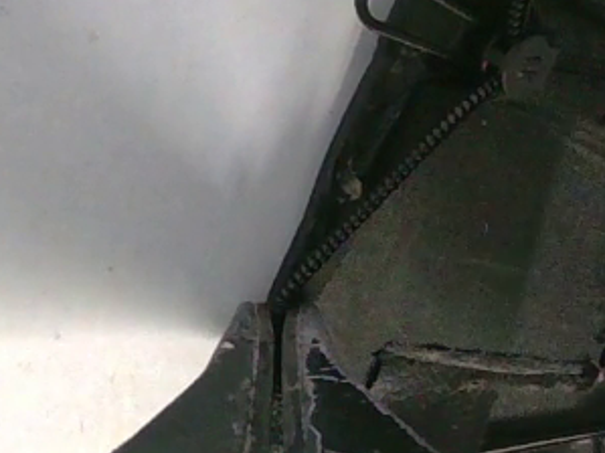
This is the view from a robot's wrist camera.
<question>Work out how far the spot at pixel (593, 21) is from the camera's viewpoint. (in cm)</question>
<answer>15.1 cm</answer>
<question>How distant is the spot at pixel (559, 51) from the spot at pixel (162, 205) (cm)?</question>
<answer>7.2 cm</answer>
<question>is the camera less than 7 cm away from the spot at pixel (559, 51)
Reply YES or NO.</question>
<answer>NO</answer>
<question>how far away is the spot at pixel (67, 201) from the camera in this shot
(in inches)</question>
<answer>5.2 in</answer>
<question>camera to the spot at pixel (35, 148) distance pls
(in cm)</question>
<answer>12.7 cm</answer>
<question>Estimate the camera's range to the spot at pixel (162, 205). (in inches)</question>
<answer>5.5 in</answer>
